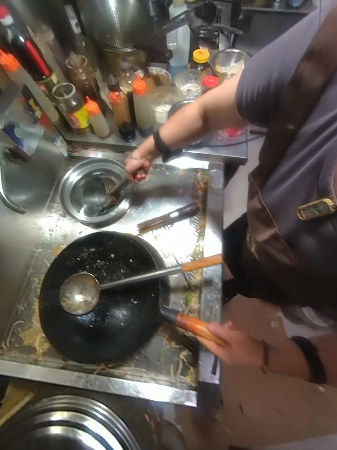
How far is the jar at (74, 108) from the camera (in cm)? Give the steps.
Edges: (60, 82), (86, 134)
True size ≈ 25.0 cm
Size in the image = √((86 − 60)² + (134 − 82)²) = 58 px
Focal length ≈ 160 px
Distance from the camera = focal length × true size ÷ size in the image = 160 × 25.0 ÷ 58 = 69.0 cm
